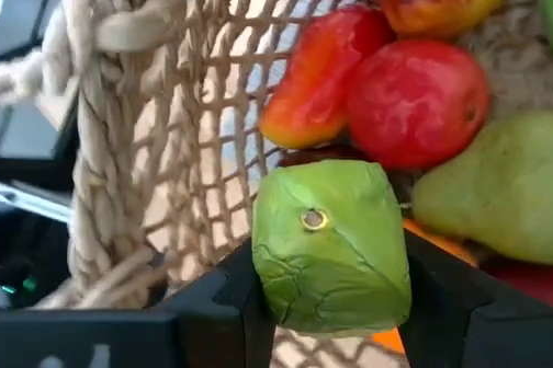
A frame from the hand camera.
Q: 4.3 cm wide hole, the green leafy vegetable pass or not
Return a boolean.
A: true
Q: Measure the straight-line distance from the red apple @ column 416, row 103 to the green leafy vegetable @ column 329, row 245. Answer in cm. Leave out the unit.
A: 13.8
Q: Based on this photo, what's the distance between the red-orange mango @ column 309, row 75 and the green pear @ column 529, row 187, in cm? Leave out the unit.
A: 13.9
